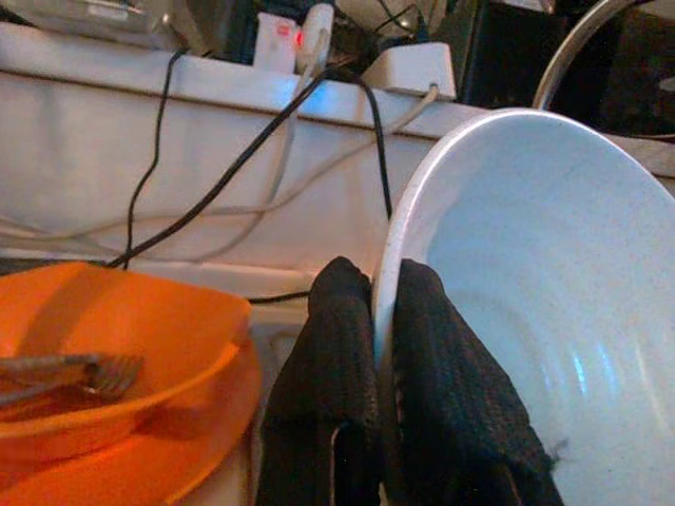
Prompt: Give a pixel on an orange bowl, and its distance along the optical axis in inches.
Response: [104, 348], 11.4 inches

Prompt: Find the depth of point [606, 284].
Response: 6.5 inches

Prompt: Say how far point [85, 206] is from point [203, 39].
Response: 8.1 inches

